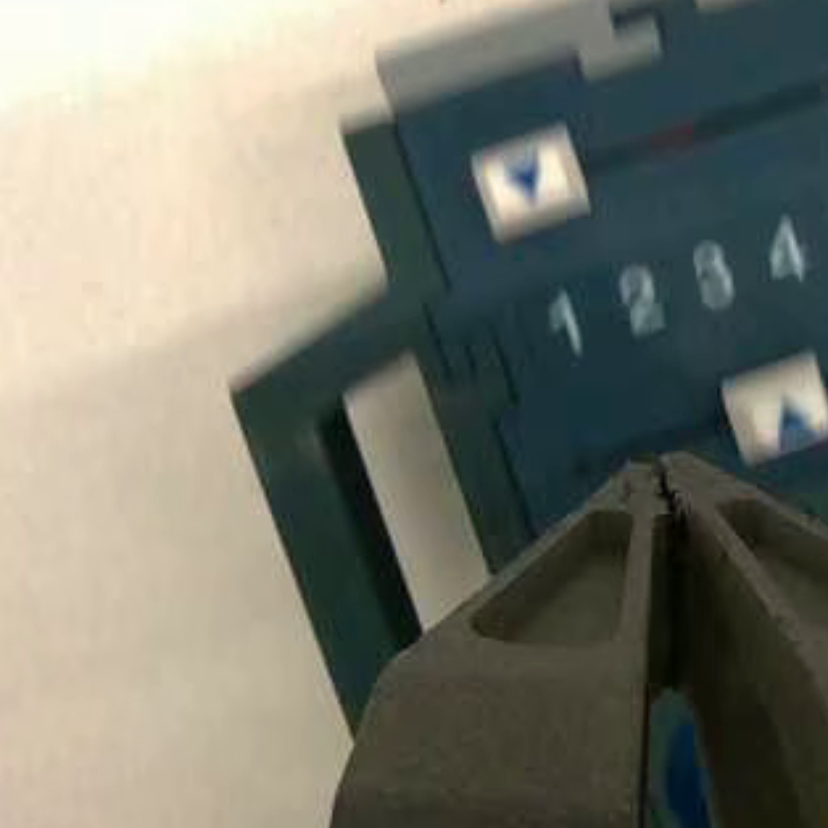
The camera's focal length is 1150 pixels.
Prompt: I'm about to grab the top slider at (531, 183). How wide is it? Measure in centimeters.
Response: Best guess: 2.0 centimeters.

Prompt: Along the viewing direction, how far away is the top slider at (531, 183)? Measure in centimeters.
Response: Its depth is about 22.2 centimeters.

